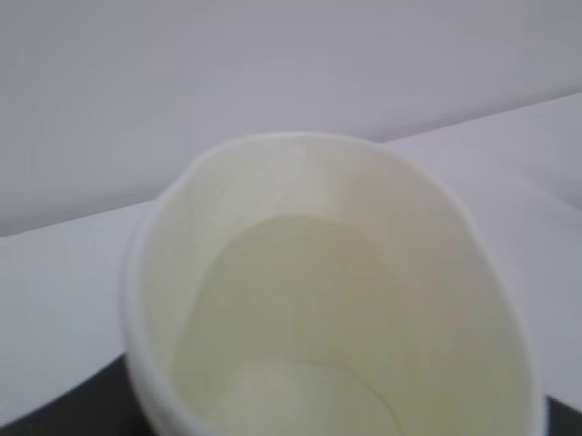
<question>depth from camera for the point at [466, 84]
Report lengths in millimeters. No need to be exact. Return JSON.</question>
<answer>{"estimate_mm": 528}</answer>
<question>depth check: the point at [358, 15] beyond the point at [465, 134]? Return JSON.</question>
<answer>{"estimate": false}</answer>
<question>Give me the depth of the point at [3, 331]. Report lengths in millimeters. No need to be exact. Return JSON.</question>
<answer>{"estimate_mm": 258}</answer>
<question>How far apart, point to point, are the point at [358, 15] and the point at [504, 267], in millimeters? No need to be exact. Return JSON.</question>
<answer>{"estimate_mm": 246}</answer>
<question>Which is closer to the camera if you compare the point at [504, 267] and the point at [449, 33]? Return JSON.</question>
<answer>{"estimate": "point at [504, 267]"}</answer>
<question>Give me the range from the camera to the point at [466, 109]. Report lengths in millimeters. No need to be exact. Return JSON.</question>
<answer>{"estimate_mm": 552}</answer>
